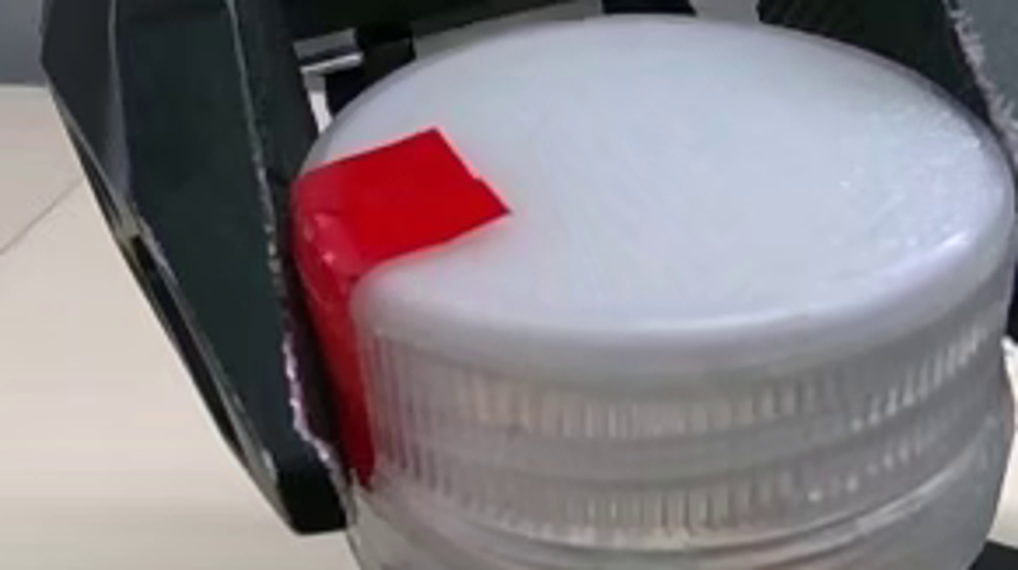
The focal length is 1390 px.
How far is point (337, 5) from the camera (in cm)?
12.8
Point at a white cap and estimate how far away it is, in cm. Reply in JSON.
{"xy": [687, 407], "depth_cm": 6.1}
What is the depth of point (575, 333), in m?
0.06
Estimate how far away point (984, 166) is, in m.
0.07
